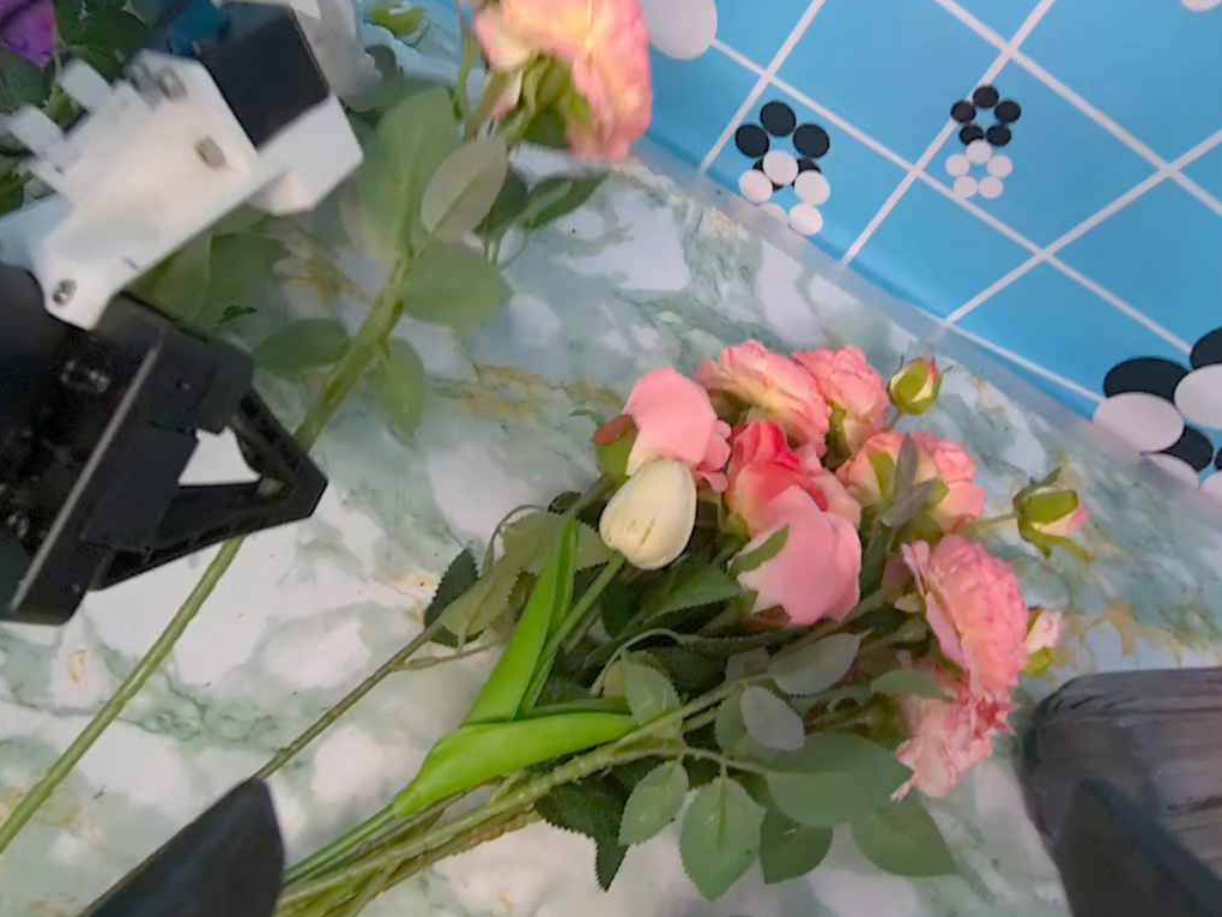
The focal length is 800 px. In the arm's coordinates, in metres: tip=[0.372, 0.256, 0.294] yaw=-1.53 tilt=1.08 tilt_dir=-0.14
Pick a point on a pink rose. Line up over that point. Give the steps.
Pink rose: pixel (744, 375)
Spot straight below the gripper: (422, 902)
Gap right in the picture ≈ 0.127 m
Gap up in the picture ≈ 0.225 m
Picture right, in the arm's axes = (cos(yaw), sin(yaw)) = (cos(-1.53), sin(-1.53)) = (0.041, -0.999)
Picture up, in the arm's axes = (-sin(yaw), cos(yaw)) = (0.999, 0.041)
Move = gap right × picture right + gap up × picture up = 0.127 × (0.041, -0.999) + 0.225 × (0.999, 0.041) = (0.230, -0.118) m
Goal = tip + move = (0.372, 0.256) + (0.230, -0.118) = (0.602, 0.138) m
Length of the move = √(0.230² + (-0.118)²) = 0.259 m
Already lined up (within 0.02 m)? 0.259 ≥ 0.02, so no
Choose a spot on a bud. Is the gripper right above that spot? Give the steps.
Bud: pixel (648, 516)
Spot straight below the gripper: (422, 902)
Gap right in the picture ≈ 0.065 m
Gap up in the picture ≈ 0.128 m
Picture right, in the arm's axes = (cos(yaw), sin(yaw)) = (cos(-1.53), sin(-1.53)) = (0.041, -0.999)
Picture up, in the arm's axes = (-sin(yaw), cos(yaw)) = (0.999, 0.041)
Move = gap right × picture right + gap up × picture up = 0.065 × (0.041, -0.999) + 0.128 × (0.999, 0.041) = (0.131, -0.060) m
Goal = tip + move = (0.372, 0.256) + (0.131, -0.060) = (0.503, 0.196) m
Length of the move = √(0.131² + (-0.060)²) = 0.144 m
Lined up (within 0.02 m)? 0.144 ≥ 0.02, so no
